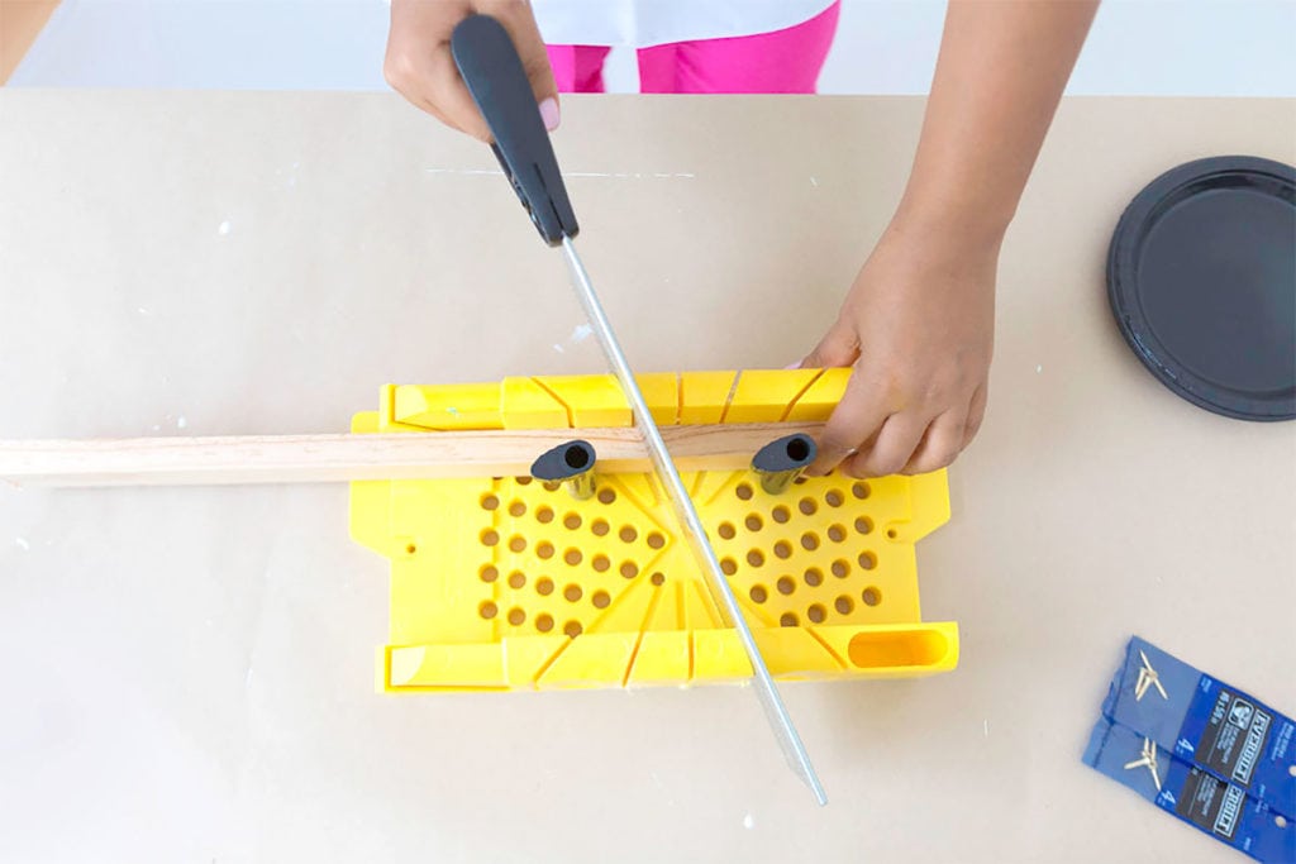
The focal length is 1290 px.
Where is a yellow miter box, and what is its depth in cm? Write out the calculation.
Location: (632, 550)
Endpoints: (352, 535), (916, 566)
Apparent size = √((916 − 352)² + (566 − 535)²) = 565 px
Physical size ≈ 32.7 cm
Distance from the camera = focal length × physical size ÷ apparent size = 1290 × 32.7 ÷ 565 = 74.7 cm
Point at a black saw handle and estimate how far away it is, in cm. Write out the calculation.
Location: (515, 124)
Endpoints: (468, 18), (561, 240)
Apparent size = √((561 − 468)² + (240 − 18)²) = 241 px
Physical size ≈ 12.2 cm
Distance from the camera = focal length × physical size ÷ apparent size = 1290 × 12.2 ÷ 241 = 65.3 cm
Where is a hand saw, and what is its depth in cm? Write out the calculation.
Location: (560, 229)
Endpoints: (470, 22), (819, 800)
Apparent size = √((819 − 470)² + (800 − 22)²) = 853 px
Physical size ≈ 43.6 cm
Distance from the camera = focal length × physical size ÷ apparent size = 1290 × 43.6 ÷ 853 = 65.9 cm
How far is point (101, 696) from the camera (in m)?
0.754
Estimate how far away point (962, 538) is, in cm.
79.5
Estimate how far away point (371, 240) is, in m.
0.842
